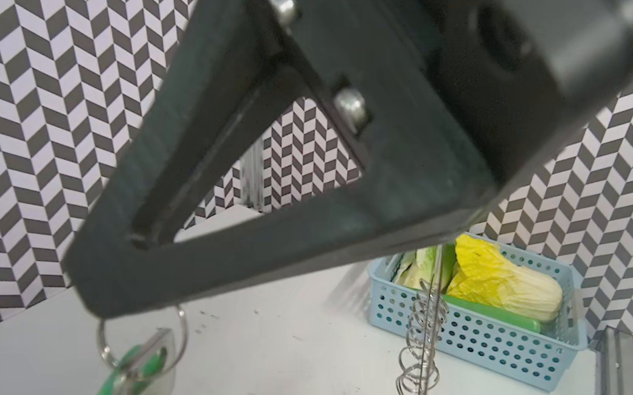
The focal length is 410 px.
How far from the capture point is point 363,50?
7.0 centimetres

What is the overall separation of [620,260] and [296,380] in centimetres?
48.4

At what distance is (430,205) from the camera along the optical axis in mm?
65

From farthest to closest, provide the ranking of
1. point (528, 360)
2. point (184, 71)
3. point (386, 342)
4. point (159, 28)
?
point (159, 28) → point (386, 342) → point (528, 360) → point (184, 71)

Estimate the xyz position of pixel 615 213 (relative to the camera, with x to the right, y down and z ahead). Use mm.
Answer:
(426, 20, 518)

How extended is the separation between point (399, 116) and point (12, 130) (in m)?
0.547

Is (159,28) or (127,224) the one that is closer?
(127,224)

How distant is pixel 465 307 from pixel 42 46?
1.783 feet

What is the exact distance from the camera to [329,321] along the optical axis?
560 millimetres

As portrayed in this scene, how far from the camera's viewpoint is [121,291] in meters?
0.087

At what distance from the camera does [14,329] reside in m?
0.545

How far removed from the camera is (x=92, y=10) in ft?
1.724

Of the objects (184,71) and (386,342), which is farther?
(386,342)

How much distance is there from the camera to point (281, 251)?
0.078 meters

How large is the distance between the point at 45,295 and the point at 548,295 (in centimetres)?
67.6

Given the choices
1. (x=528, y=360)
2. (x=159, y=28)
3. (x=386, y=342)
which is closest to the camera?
(x=528, y=360)

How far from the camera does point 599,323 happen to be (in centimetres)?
56.7

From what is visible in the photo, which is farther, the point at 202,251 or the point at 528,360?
the point at 528,360

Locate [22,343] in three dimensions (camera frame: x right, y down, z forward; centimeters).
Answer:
(-33.1, 16.1, 52.8)

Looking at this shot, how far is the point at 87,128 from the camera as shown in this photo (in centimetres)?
55.9

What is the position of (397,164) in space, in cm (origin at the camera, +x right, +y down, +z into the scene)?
(1.4, -0.5, 6.7)

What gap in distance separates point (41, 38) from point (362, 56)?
0.531 metres
